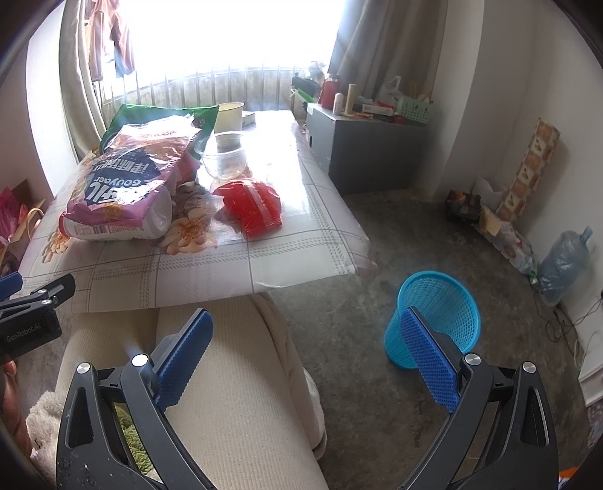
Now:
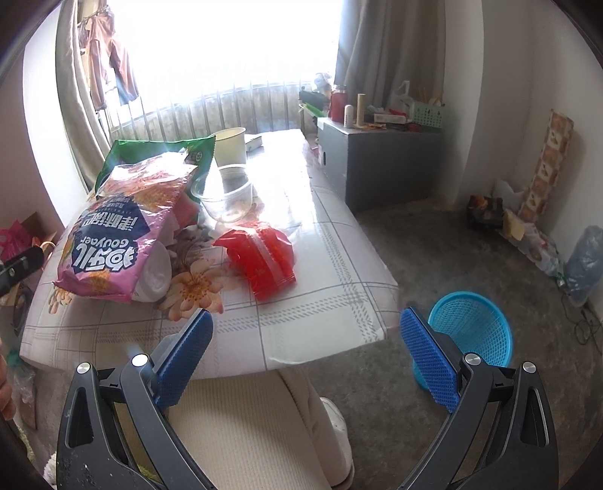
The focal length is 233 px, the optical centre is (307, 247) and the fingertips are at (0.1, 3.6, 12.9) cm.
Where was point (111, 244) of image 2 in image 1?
[124, 183]
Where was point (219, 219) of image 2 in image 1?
[215, 177]
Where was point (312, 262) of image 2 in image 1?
[296, 212]
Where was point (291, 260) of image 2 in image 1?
[279, 208]
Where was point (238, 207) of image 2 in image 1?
[232, 169]
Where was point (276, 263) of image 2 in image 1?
[266, 209]
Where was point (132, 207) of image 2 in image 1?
[143, 156]
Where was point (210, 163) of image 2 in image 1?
[212, 129]
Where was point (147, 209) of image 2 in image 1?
[158, 158]
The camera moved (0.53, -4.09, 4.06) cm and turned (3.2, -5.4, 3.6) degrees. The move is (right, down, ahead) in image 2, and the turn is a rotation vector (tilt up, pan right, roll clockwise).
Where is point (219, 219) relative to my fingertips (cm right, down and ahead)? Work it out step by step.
Match in image 1: (215, 177)
Lens distortion: too large to triangulate
Estimated depth ≈ 27.6 cm
Right of the camera ≈ -11.2 cm
Down from the camera ≈ -3.6 cm
From the fingertips = (right, down, depth) − fingertips = (-11.2, -3.6, 27.6) − (0.1, 3.6, 12.9) = (-11.3, -7.2, 14.7) cm
Would the fingertips close on that exact spot? no
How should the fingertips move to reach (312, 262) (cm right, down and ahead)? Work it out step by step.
Match in image 1: (296, 212)
Lens distortion: small
With the camera's turn undone = (296, 212) rotated by (-3.2, 5.4, -3.6) degrees = (316, 225)
Disparity in y = 225 − 262 = -37 px
Pixels from centre = 225 − 247 = -22 px
Depth = (focal length × move down − pixels from centre × move ahead) / disparity = (233 × (-4.09) − (-22) × 4.06) / (-37) = (-952.97 − (-89.32)) / (-37) = -863.65 / (-37) = 23.3 cm
Right of the camera = (x − centre x) × depth / focal length = (312 − 307) × 23.3 / 233 = 0.5 cm
Down from the camera = (y − centre y) × depth / focal length = (262 − 247) × 23.3 / 233 = 1.5 cm
From the fingertips = (right, down, depth) − fingertips = (0.5, 1.5, 23.3) − (0.1, 3.6, 12.9) = (0.4, -2.1, 10.4) cm
Would the fingertips close on that exact spot? no
